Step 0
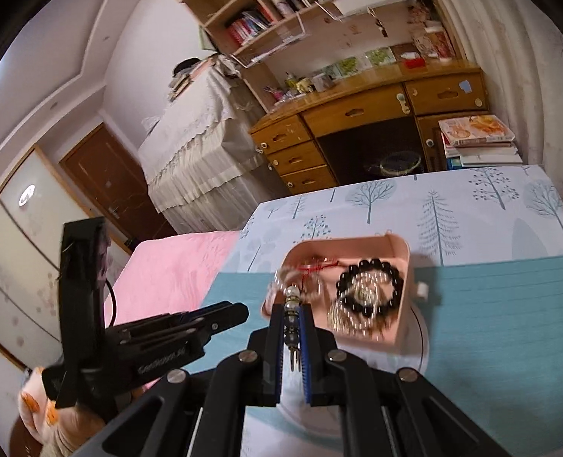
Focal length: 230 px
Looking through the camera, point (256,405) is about 5.8 centimetres away.
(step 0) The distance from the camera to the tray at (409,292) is 20.9 centimetres.
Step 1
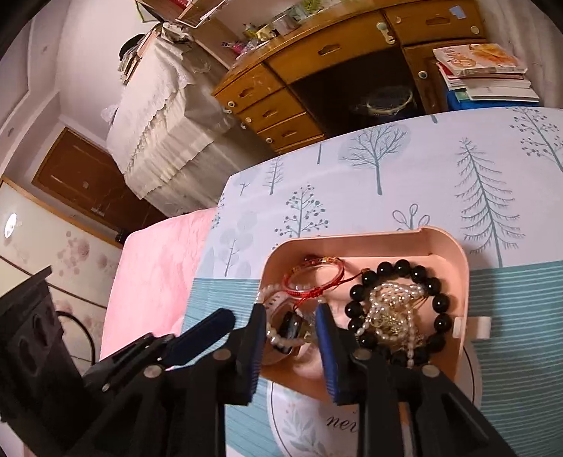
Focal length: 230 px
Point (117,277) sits 147.9 centimetres from the camera.
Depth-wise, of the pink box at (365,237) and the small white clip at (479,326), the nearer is the small white clip.
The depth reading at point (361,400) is 5.8 centimetres.
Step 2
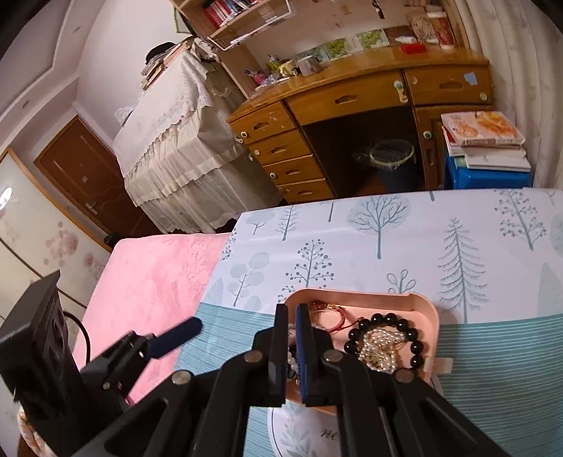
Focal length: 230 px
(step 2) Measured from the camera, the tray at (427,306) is 17.9 centimetres away.
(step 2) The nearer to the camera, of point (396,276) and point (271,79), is point (396,276).
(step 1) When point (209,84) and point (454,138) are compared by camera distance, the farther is point (209,84).
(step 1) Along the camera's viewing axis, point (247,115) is 105.8 centimetres out.
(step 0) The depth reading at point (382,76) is 78.2 centimetres.
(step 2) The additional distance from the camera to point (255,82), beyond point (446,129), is 64.6 centimetres.
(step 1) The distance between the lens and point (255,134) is 126.7 centimetres.
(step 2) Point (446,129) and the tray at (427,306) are 66.6 centimetres apart.
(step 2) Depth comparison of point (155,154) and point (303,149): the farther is point (155,154).
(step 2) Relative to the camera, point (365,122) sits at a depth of 114.7 centimetres.
